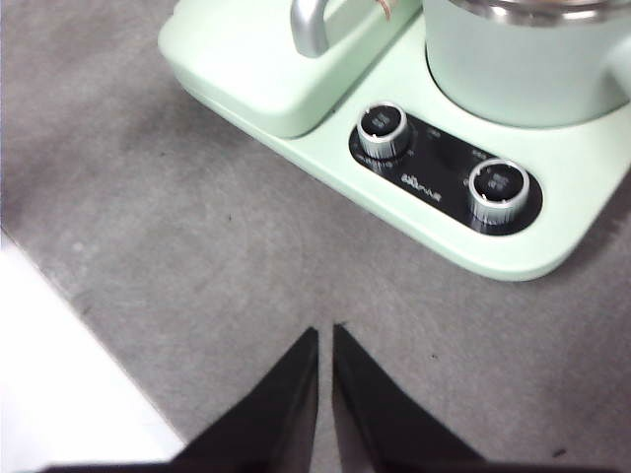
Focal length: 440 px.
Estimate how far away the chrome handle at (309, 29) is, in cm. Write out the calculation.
True size ~ 2.2 cm
Endpoints: (292, 29), (324, 29)
Apparent size = 324 - 292 = 32 px
Depth = focal length * true size / apparent size = 440 * 2.2 / 32 = 30.3 cm
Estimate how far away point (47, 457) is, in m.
0.34
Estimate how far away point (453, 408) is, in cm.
28.1
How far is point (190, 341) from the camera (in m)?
0.35
